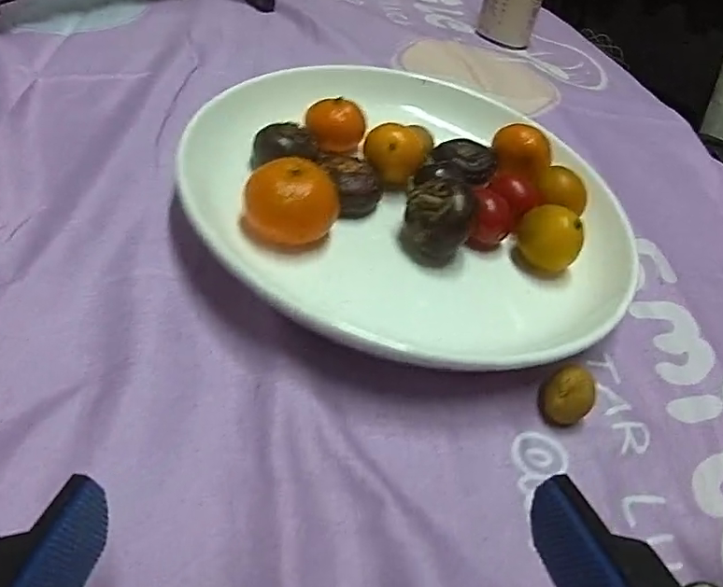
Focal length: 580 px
What distance is the pink can located at (511, 5) from the camera at? Answer: 56.3 centimetres
Of the two, the point at (699, 256) and the point at (179, 328), which is closest to the camera? Answer: The point at (179, 328)
Is the white oval plate located at (410, 308) more than 10 centimetres from where the picture was taken? (Y/N) Answer: Y
which one is more distant the point at (646, 77) or the small brownish-yellow fruit located at (567, 394) Answer: The point at (646, 77)
